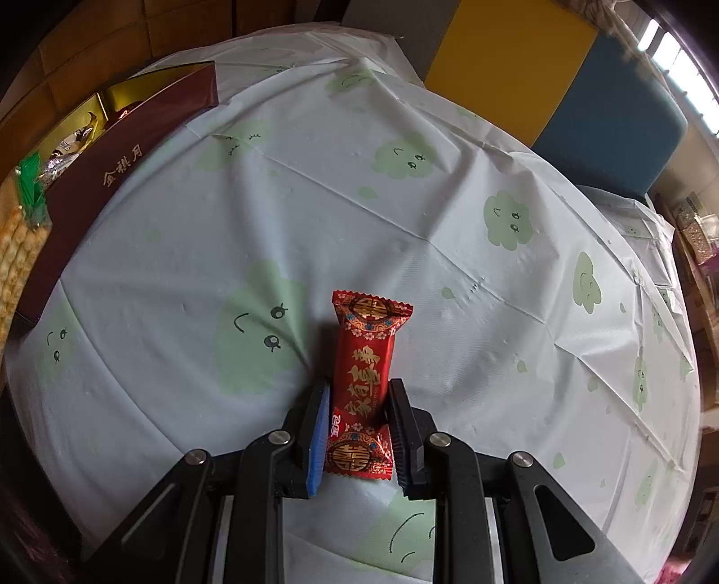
Along the viewing direction, how far away is point 441,396?
A. 50.0 centimeters B. 12.6 centimeters C. 6.4 centimeters D. 25.1 centimeters
Answer: B.
Along the viewing direction, how far away is point 364,181?
A. 29.4 centimeters B. 16.9 centimeters
Answer: B.
Along the viewing direction, how far away is point 421,301?
A. 9.1 centimeters B. 5.8 centimeters C. 14.4 centimeters
Answer: C.
Along the viewing direction, how far away is point 339,345?
A. 11.6 centimeters B. 6.5 centimeters C. 20.6 centimeters D. 3.6 centimeters
Answer: A.
Along the viewing direction, how far away is point 477,314?
A. 14.7 centimeters B. 7.2 centimeters C. 60.6 centimeters D. 29.9 centimeters
Answer: A.
Along the viewing direction, how far away is point 538,170?
A. 14.6 centimeters B. 22.3 centimeters C. 51.8 centimeters D. 34.0 centimeters
Answer: B.
